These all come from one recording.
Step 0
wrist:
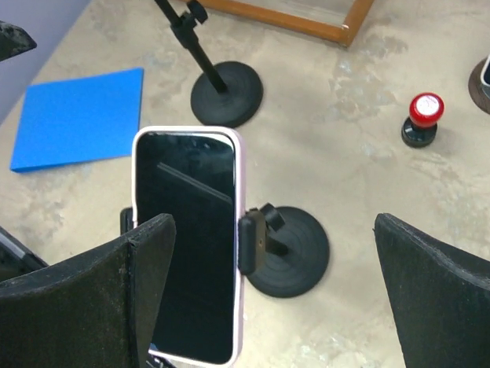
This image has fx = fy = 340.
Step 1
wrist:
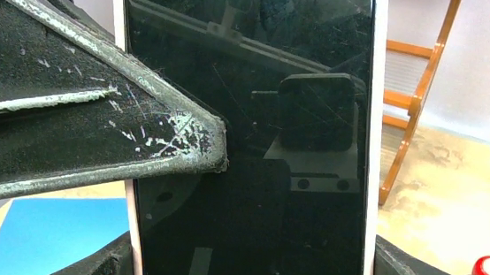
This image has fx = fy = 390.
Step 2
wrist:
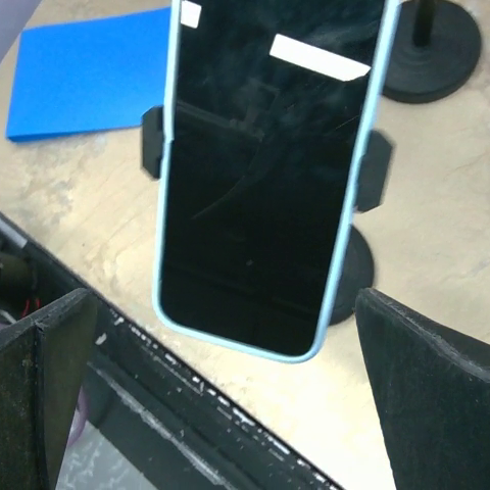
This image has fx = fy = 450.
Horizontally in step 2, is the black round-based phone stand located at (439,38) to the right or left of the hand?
right
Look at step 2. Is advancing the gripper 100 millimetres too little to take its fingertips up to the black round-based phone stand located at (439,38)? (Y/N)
Y
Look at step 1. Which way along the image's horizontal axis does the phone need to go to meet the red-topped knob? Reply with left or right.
right
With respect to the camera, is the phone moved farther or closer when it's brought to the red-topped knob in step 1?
farther
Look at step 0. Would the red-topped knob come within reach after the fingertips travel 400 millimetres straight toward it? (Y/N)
Y
